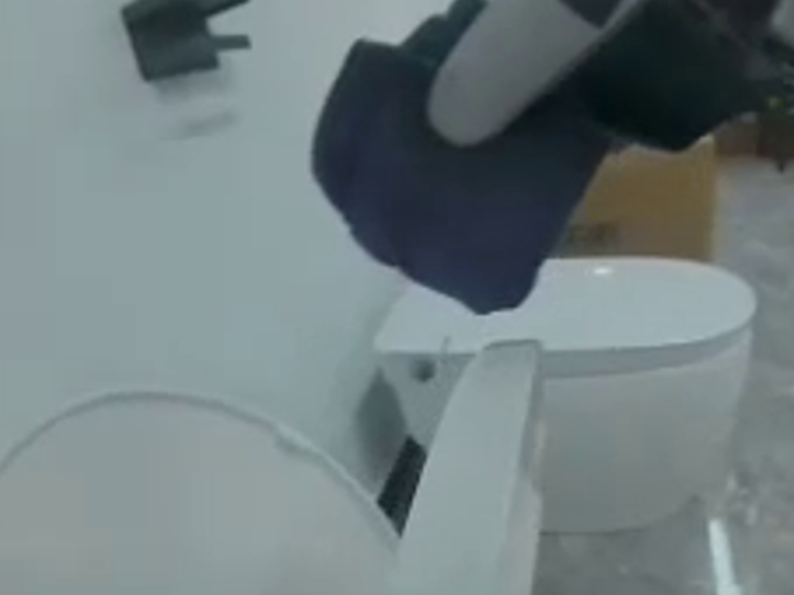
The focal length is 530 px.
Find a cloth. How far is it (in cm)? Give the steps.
Location: (466, 222)
Edge pixels: (337, 79), (573, 210)
Size in the image = √((573 − 337)² + (210 − 79)²) = 270 px
Actual size ≈ 8.0 cm
Depth = focal length × actual size / size in the image = 530 × 8.0 / 270 = 15.7 cm
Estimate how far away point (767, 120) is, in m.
2.839
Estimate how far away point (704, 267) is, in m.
0.968
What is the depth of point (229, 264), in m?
0.761
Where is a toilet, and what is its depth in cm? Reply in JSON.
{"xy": [645, 337], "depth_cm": 81.3}
